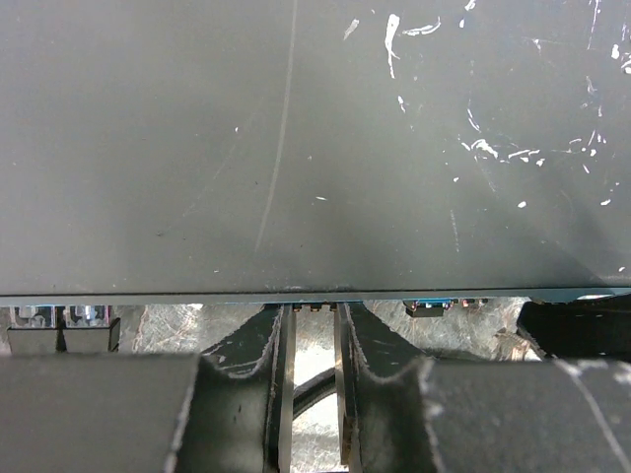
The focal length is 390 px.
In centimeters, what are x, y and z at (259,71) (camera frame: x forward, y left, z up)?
(9.9, 1.6, 4.3)

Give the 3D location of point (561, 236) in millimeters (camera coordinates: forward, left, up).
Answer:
(123, -77, 1)

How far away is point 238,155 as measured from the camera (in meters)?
0.10

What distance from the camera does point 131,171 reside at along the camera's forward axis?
0.10m

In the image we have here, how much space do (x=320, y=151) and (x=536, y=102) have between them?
0.07m

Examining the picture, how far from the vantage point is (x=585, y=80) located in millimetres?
117

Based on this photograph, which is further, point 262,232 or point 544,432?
point 262,232

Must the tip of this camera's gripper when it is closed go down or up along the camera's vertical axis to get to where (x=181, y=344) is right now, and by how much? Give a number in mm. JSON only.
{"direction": "down", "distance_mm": 22}

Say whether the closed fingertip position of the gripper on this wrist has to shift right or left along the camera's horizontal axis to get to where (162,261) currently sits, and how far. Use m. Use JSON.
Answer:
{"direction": "left", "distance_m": 0.040}

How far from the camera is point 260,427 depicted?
5.6 centimetres

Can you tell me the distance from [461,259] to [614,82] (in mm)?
73

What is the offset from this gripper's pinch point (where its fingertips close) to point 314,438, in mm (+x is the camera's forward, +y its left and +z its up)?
(16, 1, -67)

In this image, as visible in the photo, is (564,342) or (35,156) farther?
(564,342)

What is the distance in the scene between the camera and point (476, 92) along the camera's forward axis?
0.11 meters

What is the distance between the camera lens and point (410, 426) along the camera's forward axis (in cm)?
3.9

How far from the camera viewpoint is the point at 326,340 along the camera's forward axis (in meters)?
0.16

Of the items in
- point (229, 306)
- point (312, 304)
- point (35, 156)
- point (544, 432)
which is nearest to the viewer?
point (544, 432)

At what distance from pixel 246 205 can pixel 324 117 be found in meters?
0.03

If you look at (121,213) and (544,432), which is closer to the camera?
(544,432)

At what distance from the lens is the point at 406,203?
0.11 metres

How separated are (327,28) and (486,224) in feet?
0.24

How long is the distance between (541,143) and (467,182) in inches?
1.07

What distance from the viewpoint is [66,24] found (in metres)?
0.09

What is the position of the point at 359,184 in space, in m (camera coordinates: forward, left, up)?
(0.108, -0.011, 0.015)

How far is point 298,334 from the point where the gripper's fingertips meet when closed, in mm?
23

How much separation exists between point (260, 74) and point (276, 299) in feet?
0.20

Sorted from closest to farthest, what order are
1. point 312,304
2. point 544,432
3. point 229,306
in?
point 544,432 < point 312,304 < point 229,306
